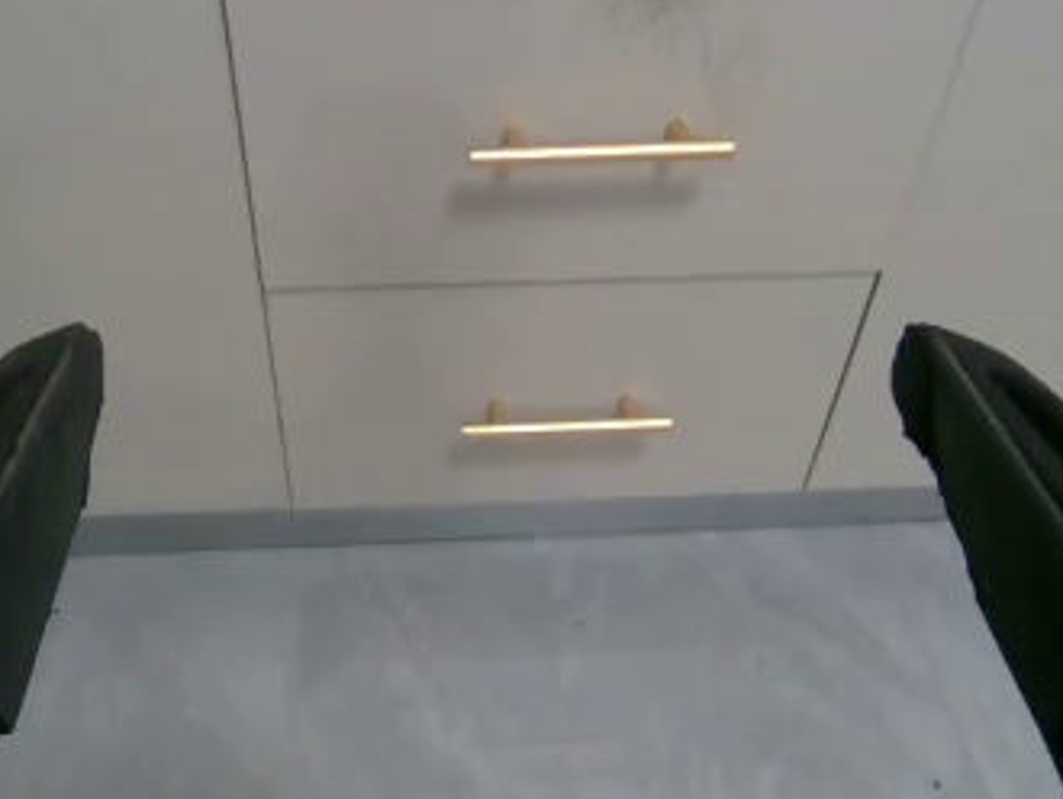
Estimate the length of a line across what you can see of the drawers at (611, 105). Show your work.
True size ≈ 42.4 cm
Endpoints: (244, 117), (933, 96)
Size in the image = sqrt((933 - 244)^2 + (117 - 96)^2) = 689 px
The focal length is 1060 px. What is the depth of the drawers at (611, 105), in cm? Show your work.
Depth = focal length * true size / size in the image = 1060 * 42.4 / 689 = 65.2 cm
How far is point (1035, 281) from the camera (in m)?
0.773
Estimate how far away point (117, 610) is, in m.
0.810
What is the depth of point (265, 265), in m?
0.697
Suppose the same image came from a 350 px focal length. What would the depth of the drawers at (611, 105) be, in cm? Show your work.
Depth = focal length * true size / size in the image = 350 * 42.4 / 689 = 21.5 cm
